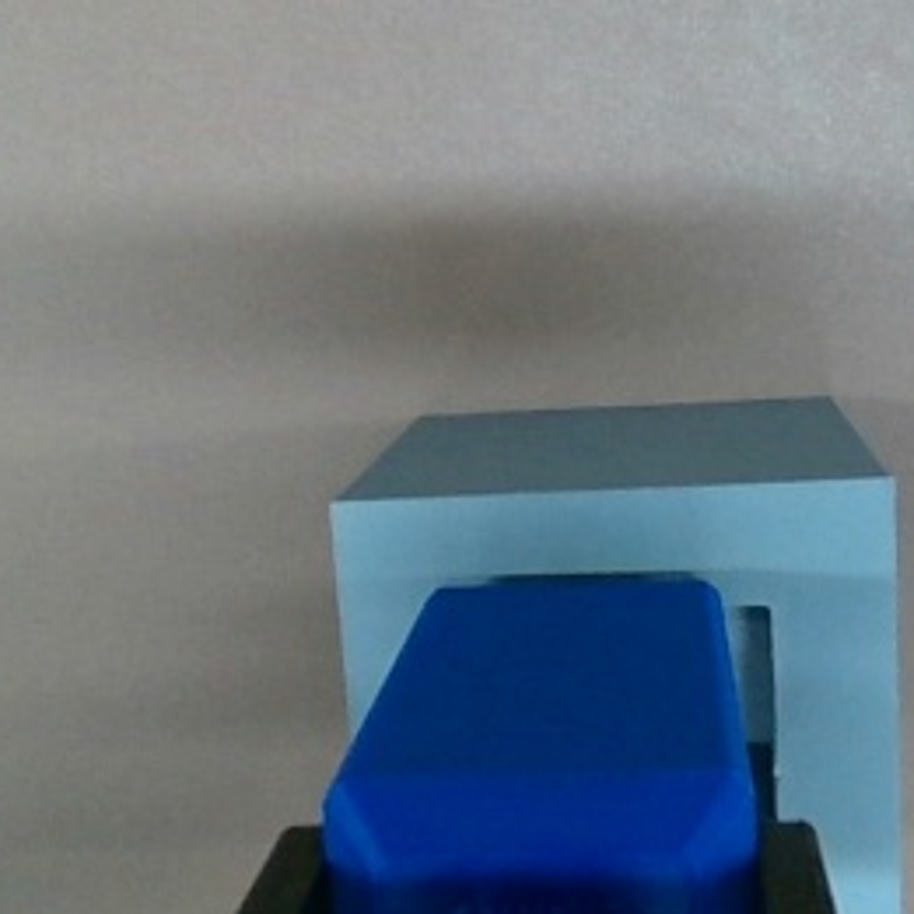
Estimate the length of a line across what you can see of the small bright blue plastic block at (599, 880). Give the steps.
True size ≈ 4.4 cm
Opposite edges: (335, 889), (759, 876)
Size in the image = √((759 - 335)² + (889 - 876)²) = 424 px
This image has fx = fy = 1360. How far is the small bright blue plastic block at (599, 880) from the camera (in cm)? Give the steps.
Depth = focal length × true size / size in the image = 1360 × 4.4 / 424 = 14.1 cm
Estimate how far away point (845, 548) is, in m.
0.216
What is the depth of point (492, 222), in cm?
28.8
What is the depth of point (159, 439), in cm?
29.6
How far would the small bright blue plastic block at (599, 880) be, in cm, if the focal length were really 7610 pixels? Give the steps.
Depth = focal length × true size / size in the image = 7610 × 4.4 / 424 = 79.0 cm
